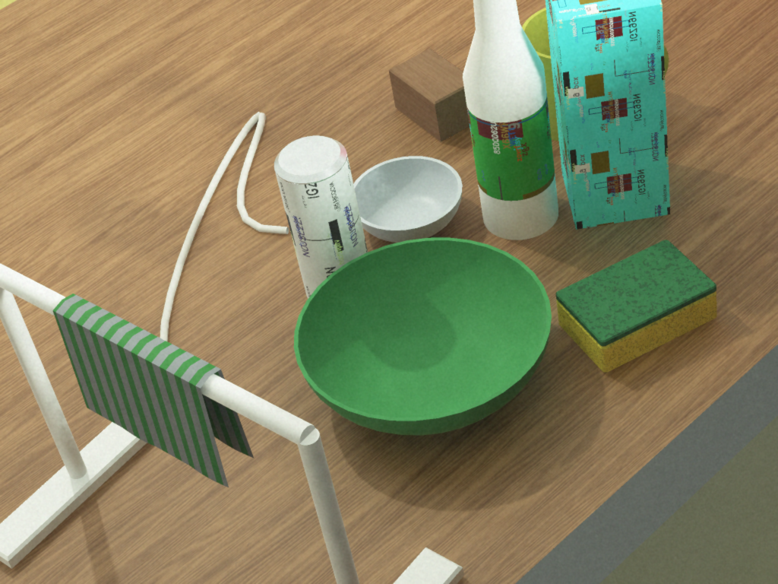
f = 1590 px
Range to the spot at 245,428, in meters? Tell me briefly.
Close to 1.1 metres.
What's the distance from my viewpoint to the block at 431,93, in meters? Tell me briefly.
Approximately 1.3 metres.
Range to the spot at 77,58, in meters? Tell me briefly.
1.5 metres, roughly.
Can you tell how far the bowl at 408,198 is from the camera, in meters? Tell me briefly.
Looks like 1.3 metres.
